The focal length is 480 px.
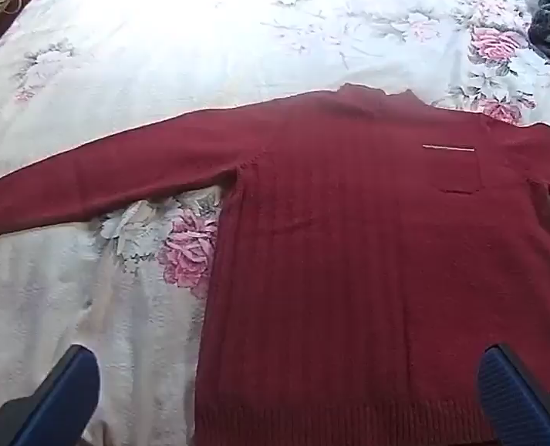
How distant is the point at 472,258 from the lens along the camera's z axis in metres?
0.562

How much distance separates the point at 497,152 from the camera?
67.5 centimetres

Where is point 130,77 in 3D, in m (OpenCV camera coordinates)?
(-0.265, -0.265, 0.810)

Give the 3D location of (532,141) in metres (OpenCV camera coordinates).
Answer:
(0.423, -0.133, 0.687)

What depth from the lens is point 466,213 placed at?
0.606 m

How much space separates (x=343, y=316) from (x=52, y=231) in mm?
387

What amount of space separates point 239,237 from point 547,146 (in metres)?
0.521

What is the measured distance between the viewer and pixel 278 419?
17.49 inches

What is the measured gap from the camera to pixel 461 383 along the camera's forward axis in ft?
1.524

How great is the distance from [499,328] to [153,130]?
557mm

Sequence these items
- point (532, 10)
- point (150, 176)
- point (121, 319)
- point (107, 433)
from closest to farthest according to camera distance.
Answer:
1. point (107, 433)
2. point (121, 319)
3. point (150, 176)
4. point (532, 10)

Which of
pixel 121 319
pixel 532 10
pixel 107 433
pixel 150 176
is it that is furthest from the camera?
pixel 532 10

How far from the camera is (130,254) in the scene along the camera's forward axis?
1.844ft

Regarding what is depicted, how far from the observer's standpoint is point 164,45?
885 mm

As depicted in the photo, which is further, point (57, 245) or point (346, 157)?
point (346, 157)

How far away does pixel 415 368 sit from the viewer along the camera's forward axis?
1.571 feet

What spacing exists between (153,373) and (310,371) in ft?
0.544

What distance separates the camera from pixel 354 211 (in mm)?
608

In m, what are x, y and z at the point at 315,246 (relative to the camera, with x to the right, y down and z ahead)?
(0.049, 0.028, 0.575)

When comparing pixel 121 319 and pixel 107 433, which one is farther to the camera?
pixel 121 319

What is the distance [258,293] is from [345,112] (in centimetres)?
35.4

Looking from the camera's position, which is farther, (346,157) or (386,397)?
(346,157)

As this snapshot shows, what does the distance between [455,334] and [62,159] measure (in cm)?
59.2
